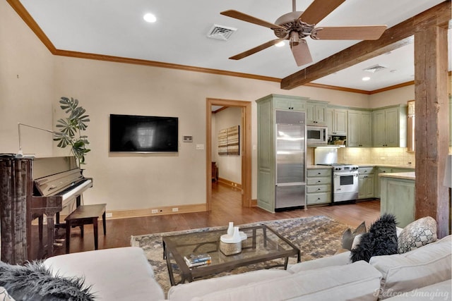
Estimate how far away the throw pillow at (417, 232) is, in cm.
131.8
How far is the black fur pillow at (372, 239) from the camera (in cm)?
122.2
